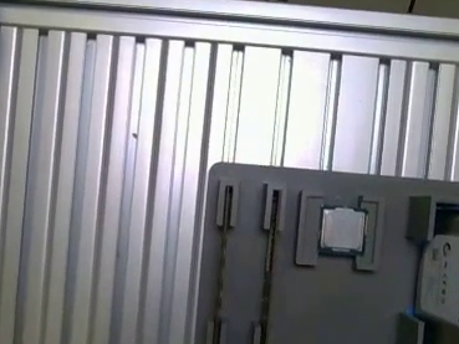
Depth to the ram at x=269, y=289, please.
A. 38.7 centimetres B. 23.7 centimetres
A
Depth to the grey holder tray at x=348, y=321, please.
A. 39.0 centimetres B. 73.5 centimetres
A
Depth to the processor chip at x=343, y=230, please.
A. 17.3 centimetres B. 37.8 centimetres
B
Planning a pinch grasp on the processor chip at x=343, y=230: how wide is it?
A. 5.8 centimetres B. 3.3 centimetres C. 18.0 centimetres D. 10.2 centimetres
B
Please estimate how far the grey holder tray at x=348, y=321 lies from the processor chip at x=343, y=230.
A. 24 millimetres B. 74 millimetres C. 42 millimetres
B
